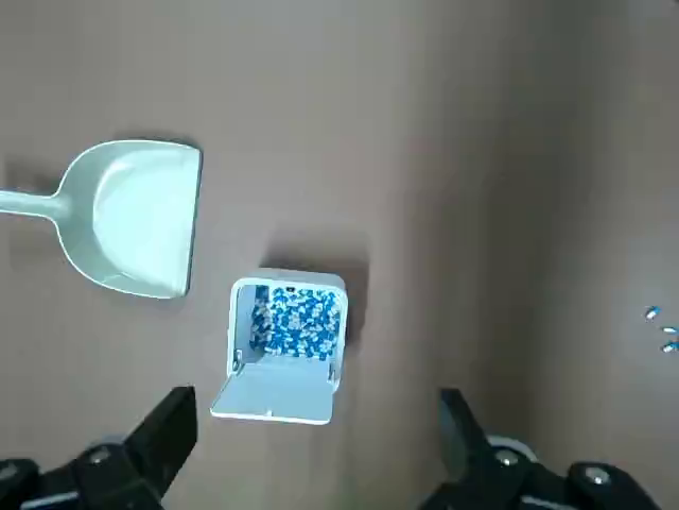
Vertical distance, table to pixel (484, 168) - 0.0 inches
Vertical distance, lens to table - 24.8 inches
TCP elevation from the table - 19.0 inches
